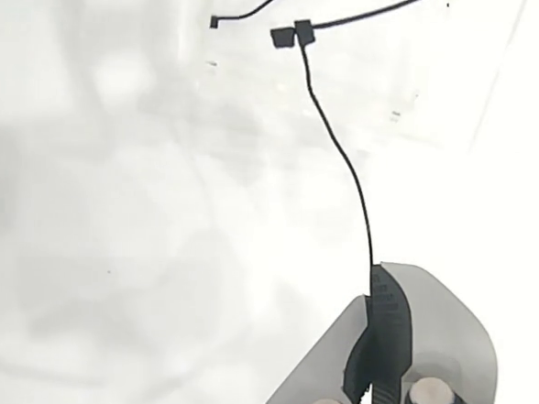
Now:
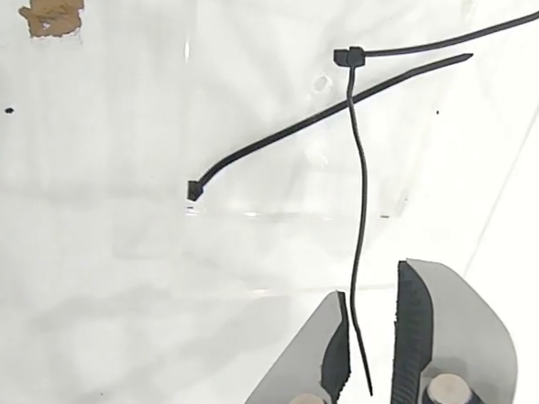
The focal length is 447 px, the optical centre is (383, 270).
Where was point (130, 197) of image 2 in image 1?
[160, 42]
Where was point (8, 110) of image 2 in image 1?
out of view
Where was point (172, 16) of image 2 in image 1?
out of view
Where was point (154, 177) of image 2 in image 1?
[184, 25]
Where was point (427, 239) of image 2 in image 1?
[435, 150]
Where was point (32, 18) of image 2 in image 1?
out of view
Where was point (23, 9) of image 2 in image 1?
out of view
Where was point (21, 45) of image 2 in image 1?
out of view
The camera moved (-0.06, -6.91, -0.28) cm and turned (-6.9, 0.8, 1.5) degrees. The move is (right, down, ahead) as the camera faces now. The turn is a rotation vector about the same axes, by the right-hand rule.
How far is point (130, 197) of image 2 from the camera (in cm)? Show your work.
Same point in image 1: (160, 42)
Lens distortion: too large to triangulate
Depth ≈ 13.8 cm
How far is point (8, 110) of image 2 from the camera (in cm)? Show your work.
Same point in image 1: out of view, so can't triangulate
Depth ≈ 11.1 cm
